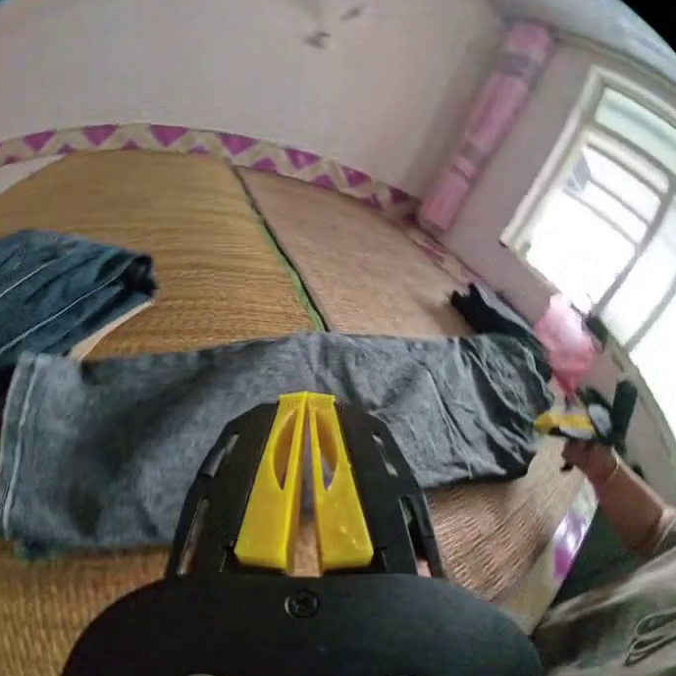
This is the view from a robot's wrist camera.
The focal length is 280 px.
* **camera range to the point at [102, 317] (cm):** 33.0
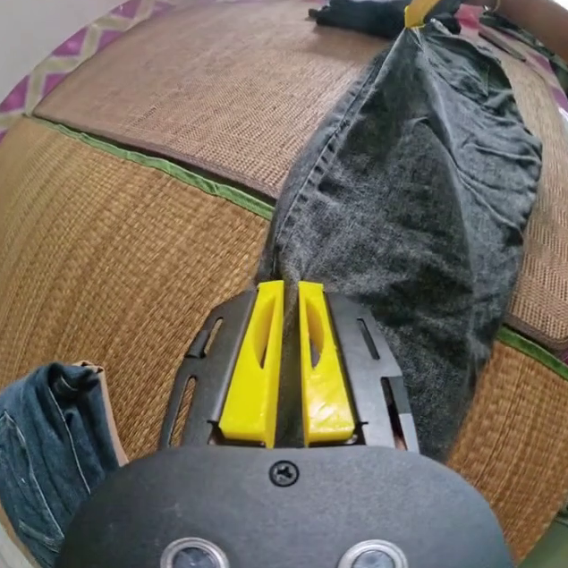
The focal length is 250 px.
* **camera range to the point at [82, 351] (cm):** 33.7
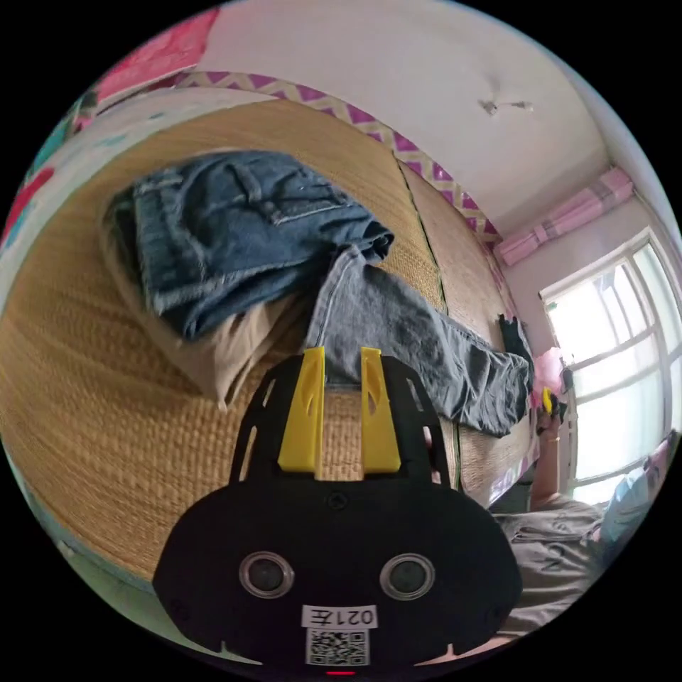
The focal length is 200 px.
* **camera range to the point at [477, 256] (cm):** 153.6
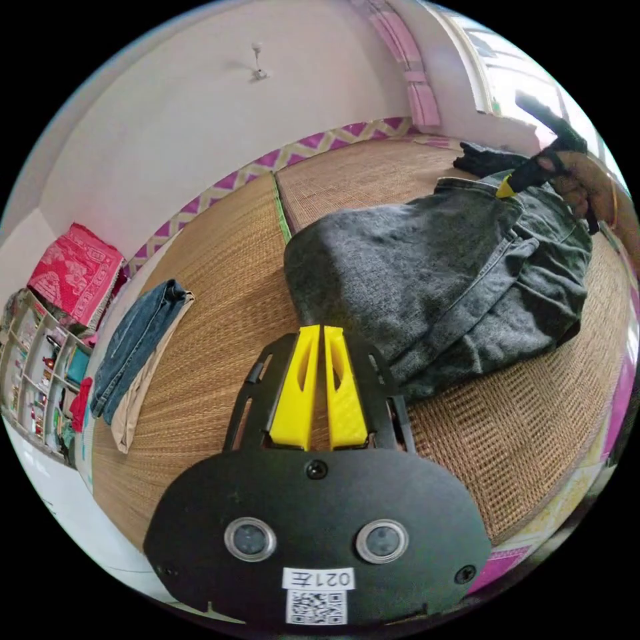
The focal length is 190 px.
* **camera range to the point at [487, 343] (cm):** 18.6
